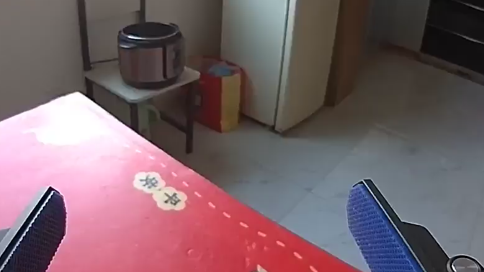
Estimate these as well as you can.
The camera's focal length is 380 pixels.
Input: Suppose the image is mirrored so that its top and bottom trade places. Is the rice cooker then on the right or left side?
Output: left
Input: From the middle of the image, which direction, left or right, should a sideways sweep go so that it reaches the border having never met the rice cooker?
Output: right
